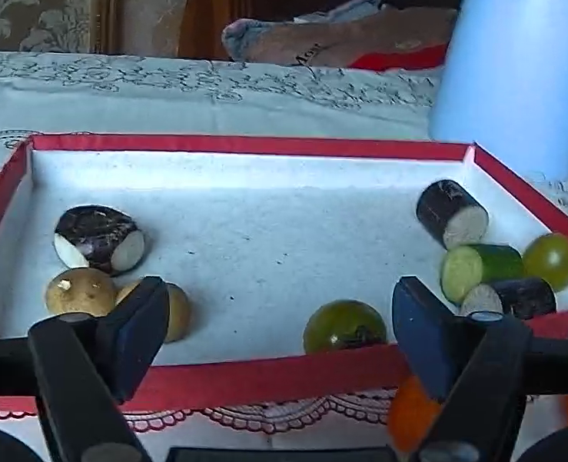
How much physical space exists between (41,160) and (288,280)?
0.543ft

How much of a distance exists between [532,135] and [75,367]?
17.66 inches

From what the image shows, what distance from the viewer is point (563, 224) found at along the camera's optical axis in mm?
323

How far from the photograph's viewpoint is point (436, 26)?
5.322 ft

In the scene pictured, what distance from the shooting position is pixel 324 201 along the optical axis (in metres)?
0.367

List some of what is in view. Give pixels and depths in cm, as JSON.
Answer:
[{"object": "light blue kettle", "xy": [538, 39], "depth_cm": 42.1}, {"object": "dark green fruit", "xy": [343, 325], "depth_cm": 21.9}, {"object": "red tray", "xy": [257, 375], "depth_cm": 19.7}, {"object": "green grape", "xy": [553, 262], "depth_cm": 29.5}]

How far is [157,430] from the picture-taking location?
0.200m

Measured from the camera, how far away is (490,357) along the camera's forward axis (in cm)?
8.6

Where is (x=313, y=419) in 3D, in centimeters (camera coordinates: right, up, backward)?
(1.1, -7.3, -21.6)

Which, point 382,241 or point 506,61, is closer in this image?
point 382,241

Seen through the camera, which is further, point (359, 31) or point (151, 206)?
point (359, 31)

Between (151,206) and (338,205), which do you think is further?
(338,205)

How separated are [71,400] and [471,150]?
38.1 centimetres

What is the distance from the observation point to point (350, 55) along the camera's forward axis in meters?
1.147

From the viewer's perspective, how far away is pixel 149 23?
1.194 meters

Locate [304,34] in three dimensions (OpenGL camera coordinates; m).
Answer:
(0.044, 0.411, -1.167)

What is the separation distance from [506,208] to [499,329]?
0.298 meters

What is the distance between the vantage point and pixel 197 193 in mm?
357
